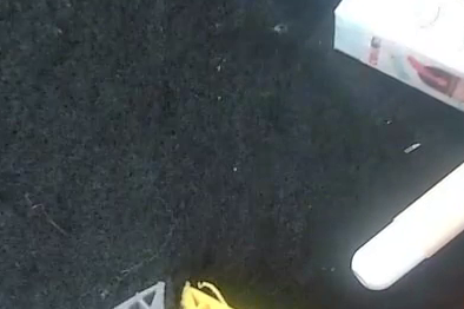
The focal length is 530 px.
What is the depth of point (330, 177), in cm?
15.1
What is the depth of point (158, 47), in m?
0.161
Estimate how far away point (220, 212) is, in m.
0.154
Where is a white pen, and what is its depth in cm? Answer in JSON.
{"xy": [450, 214], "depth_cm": 14.2}
